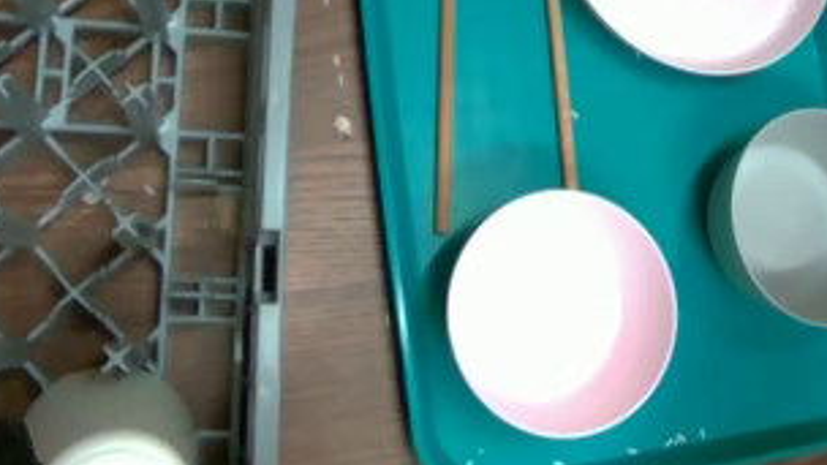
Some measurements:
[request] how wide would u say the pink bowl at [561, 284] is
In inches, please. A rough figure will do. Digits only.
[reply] 5
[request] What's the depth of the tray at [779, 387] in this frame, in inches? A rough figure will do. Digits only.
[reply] 20
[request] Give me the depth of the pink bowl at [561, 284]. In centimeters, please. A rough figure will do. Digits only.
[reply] 46
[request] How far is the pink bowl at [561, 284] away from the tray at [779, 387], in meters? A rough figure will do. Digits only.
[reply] 0.15
